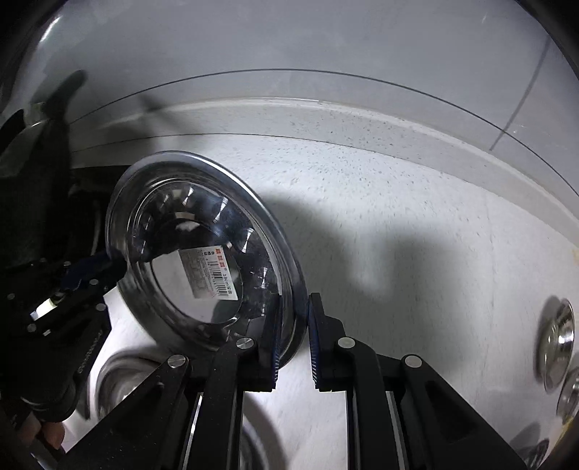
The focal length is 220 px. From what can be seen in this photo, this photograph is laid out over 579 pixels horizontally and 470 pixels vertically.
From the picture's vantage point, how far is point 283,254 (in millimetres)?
110

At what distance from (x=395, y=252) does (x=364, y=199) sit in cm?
6.7

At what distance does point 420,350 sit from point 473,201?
20.6 centimetres

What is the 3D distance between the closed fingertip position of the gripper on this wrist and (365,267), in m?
0.102

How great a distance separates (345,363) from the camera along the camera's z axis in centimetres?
7.0

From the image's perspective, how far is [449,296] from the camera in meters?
0.178

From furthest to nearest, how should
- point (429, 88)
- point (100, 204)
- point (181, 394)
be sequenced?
point (100, 204) > point (429, 88) > point (181, 394)

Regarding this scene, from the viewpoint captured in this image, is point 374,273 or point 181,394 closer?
point 181,394

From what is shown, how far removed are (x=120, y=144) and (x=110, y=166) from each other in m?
0.079

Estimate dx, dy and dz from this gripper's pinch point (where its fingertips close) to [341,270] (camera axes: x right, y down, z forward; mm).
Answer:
(48, -12, 72)

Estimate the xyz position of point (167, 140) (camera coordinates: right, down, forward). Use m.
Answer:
(-0.199, -0.172, 0.297)

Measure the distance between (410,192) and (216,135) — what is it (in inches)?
10.97

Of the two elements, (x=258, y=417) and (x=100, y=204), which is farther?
(x=100, y=204)

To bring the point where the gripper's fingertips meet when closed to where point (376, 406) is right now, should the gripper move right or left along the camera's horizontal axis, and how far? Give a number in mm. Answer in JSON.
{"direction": "right", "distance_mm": 23}

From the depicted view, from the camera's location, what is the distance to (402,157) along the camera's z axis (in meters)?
0.243

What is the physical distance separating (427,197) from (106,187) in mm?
460

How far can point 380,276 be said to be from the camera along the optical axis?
0.640 ft

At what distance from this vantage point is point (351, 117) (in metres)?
0.210

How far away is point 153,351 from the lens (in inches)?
6.71

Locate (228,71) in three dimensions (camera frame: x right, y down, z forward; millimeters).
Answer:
(-65, -187, 179)

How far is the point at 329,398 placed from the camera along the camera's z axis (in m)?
0.157

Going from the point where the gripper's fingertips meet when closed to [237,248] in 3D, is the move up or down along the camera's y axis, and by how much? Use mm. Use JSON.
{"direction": "up", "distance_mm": 34}

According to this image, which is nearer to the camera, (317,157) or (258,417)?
(258,417)

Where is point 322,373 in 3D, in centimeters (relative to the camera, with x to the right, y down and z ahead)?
(1.2, 4.4, 6.6)

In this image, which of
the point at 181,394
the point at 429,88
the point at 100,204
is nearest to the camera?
the point at 181,394

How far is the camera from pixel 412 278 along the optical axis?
0.624 ft

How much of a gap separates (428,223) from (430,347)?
13.2cm
